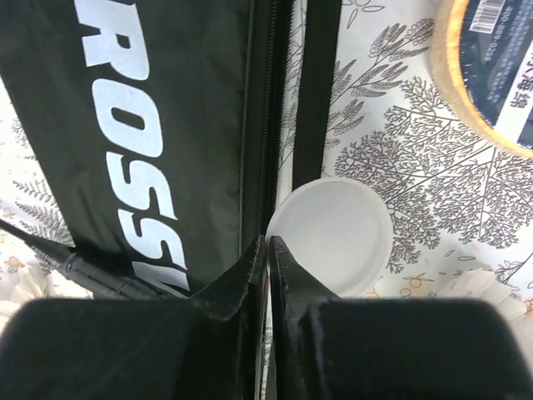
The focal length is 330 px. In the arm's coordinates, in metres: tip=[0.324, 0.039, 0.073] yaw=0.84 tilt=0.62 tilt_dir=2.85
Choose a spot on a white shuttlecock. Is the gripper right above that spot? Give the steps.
White shuttlecock: pixel (478, 283)
Spot straight below the gripper: (265, 246)
Gap right in the picture ≈ 0.110 m
Gap up in the picture ≈ -0.042 m
Picture right, in the arm's axes = (cos(yaw), sin(yaw)) = (cos(0.84), sin(0.84)) = (0.667, 0.745)
Picture up, in the arm's axes = (-sin(yaw), cos(yaw)) = (-0.745, 0.667)
Move = gap right × picture right + gap up × picture up = 0.110 × (0.667, 0.745) + (-0.042) × (-0.745, 0.667) = (0.105, 0.054) m
Goal = tip + move = (0.324, 0.039) + (0.105, 0.054) = (0.429, 0.093) m
Distance to move = √(0.105² + 0.054²) = 0.118 m
Lined up (within 0.02 m)? 0.118 ≥ 0.02, so no
